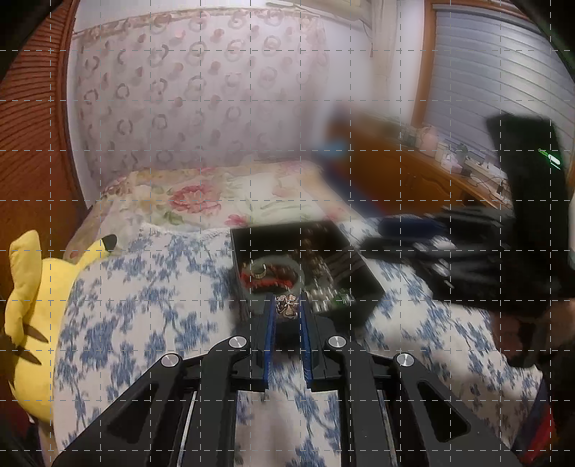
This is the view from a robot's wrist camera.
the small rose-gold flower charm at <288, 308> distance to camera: 132 millimeters
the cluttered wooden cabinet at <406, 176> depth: 1335 millimeters
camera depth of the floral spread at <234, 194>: 1019 millimeters
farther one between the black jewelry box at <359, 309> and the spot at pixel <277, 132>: the spot at pixel <277, 132>
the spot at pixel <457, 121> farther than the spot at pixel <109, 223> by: 473 millimeters
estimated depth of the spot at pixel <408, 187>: 1341 millimeters
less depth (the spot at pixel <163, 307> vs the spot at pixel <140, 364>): the spot at pixel <140, 364>
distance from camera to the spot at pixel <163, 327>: 195 millimeters
